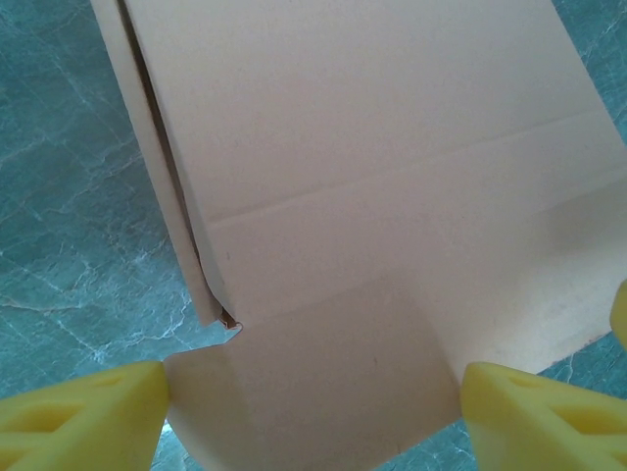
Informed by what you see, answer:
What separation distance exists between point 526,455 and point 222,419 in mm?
59

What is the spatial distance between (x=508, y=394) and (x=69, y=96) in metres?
0.15

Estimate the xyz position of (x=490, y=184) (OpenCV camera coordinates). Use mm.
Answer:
(51, -15, 109)

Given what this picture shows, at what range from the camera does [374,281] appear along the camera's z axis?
94 millimetres

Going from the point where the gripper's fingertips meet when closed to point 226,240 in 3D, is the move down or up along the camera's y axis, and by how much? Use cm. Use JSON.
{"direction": "up", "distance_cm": 3.4}

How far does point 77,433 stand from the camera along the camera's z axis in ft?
0.20

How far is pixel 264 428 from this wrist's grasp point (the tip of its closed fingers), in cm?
1.7

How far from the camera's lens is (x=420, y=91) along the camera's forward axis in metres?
0.11

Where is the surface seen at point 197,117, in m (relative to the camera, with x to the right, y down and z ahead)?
(-0.027, -0.029, 0.092)

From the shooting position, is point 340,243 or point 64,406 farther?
point 340,243

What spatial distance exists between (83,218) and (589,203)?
168mm

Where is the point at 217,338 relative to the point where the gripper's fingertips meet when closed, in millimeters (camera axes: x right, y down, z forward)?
(-39, 8, 68)

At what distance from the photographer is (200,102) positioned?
0.305 feet

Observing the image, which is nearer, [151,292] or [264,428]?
[264,428]

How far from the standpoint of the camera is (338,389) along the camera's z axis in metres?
0.09

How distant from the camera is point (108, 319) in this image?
14.5cm

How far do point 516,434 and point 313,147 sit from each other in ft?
0.24

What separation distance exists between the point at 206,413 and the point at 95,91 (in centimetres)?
11.5

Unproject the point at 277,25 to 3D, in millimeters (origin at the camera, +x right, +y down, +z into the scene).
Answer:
(-8, -56, 102)

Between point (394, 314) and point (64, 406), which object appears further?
point (394, 314)

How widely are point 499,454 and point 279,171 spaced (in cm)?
7.7

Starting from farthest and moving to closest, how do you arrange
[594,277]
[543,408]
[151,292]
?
[151,292] → [594,277] → [543,408]

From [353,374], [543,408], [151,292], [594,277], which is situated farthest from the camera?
[151,292]

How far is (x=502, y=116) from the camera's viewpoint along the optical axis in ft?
0.38

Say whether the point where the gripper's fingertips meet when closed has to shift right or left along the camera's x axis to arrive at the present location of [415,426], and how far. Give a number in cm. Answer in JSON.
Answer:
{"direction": "right", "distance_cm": 2.4}

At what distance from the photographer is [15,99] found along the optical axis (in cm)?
12.6

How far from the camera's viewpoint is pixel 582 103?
0.13m
